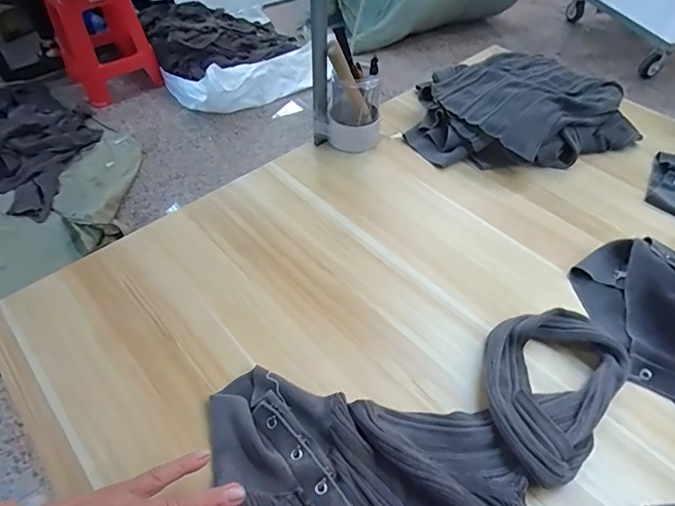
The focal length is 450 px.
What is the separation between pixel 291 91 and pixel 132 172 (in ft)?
2.859

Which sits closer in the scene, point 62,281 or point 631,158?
point 62,281

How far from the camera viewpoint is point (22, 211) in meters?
1.570

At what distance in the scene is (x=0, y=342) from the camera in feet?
1.576

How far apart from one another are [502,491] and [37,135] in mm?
1999

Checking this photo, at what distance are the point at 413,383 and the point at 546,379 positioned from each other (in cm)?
13.9

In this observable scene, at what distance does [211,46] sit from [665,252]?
2.060 metres

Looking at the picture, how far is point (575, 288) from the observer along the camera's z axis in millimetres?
527

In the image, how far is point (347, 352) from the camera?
47.6cm

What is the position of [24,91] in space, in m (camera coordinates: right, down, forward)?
(-1.480, -0.763, 2.112)

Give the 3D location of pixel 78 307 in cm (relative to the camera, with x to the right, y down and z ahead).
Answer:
(-29.4, 6.2, 50.6)

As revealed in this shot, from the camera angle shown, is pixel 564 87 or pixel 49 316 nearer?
pixel 49 316

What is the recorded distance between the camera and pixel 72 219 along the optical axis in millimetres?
1435

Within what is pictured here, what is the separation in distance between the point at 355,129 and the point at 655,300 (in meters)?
0.449

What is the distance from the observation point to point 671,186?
2.103ft

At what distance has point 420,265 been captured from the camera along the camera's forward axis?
1.926 ft

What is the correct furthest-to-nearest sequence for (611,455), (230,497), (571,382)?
1. (571,382)
2. (611,455)
3. (230,497)

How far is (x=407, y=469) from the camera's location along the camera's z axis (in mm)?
376

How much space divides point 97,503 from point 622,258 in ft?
1.932

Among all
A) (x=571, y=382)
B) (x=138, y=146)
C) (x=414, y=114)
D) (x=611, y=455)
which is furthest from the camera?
(x=138, y=146)

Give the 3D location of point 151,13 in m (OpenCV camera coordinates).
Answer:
(-0.918, -1.182, 2.205)

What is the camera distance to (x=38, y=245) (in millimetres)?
1524

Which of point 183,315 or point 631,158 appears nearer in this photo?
point 183,315
